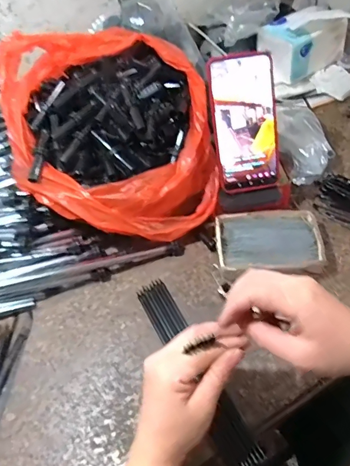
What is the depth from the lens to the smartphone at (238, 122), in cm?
49.0
